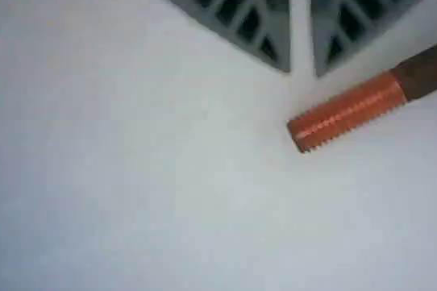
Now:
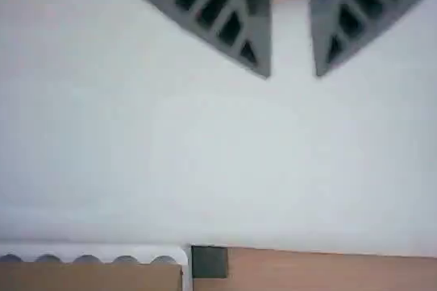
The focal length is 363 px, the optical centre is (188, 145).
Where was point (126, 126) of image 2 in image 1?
[46, 101]
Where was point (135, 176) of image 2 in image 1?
[63, 151]
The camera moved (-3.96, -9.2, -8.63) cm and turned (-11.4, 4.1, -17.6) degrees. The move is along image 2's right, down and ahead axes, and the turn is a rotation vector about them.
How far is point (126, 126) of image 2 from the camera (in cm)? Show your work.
Same point in image 1: (46, 101)
Lens distortion: small
Without the rotation = (46, 101) rotated by (11.4, -4.1, 17.6) degrees = (40, -27)
Disparity in y = -27 − 126 = -153 px
Pixels from centre = -27 − 145 = -172 px
Depth = (focal length × move down − pixels from centre × move ahead) ÷ disparity = (363 × (-9.2) − (-172) × (-8.63)) ÷ (-153) = (-3339.6 − 1484.36) ÷ (-153) = -4823.96 ÷ (-153) = 31.5 cm
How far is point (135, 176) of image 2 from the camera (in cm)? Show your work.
Same point in image 1: (63, 151)
Lens distortion: small
Without the rotation = (63, 151) rotated by (11.4, -4.1, 17.6) degrees = (45, 33)
Disparity in y = 33 − 176 = -143 px
Pixels from centre = 33 − 145 = -112 px
Depth = (focal length × move down − pixels from centre × move ahead) ÷ disparity = (363 × (-9.2) − (-112) × (-8.63)) ÷ (-143) = (-3339.6 − 966.56) ÷ (-143) = -4306.16 ÷ (-143) = 30.1 cm
